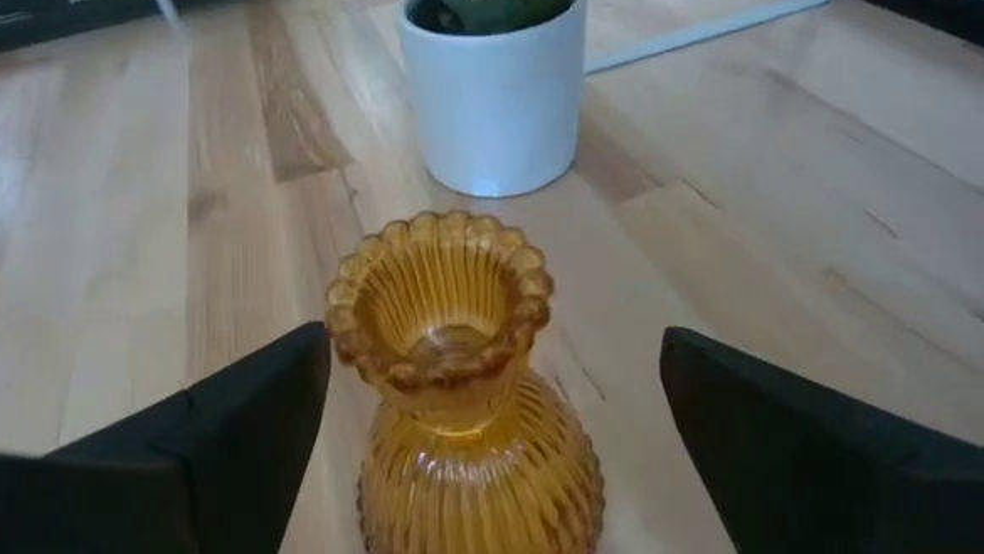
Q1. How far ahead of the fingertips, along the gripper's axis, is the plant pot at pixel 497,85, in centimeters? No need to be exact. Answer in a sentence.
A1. Projected onto the approach axis, the distance from the fingertips to the plant pot at pixel 497,85 comes to 11 centimetres.

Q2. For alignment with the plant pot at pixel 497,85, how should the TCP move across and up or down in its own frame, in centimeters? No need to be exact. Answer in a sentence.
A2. The sideways and vertical offset from the gripper's axis to the plant pot at pixel 497,85 is 1 centimetre right and 4 centimetres up.

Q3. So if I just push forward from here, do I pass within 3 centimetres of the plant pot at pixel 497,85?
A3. nope

